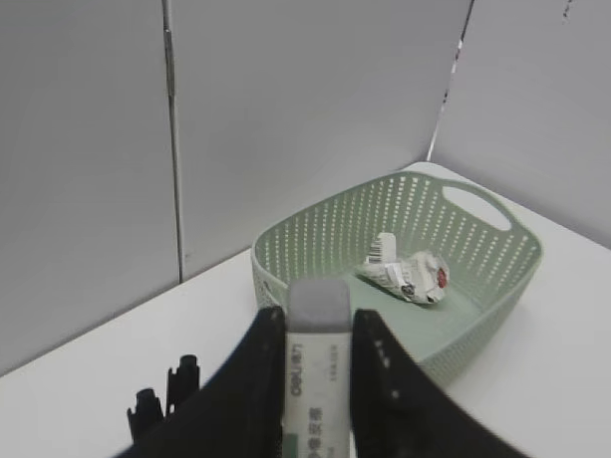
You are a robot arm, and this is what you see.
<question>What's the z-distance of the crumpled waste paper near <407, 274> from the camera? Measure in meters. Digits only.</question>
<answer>0.428</answer>
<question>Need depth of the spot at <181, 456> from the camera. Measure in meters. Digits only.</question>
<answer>0.064</answer>
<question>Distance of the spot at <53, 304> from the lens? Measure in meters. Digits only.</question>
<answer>0.353</answer>
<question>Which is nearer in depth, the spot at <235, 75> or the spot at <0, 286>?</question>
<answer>spot at <0, 286></answer>
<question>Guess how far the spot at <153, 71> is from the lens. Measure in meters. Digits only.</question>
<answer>0.320</answer>
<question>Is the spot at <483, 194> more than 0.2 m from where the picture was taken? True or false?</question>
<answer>True.</answer>
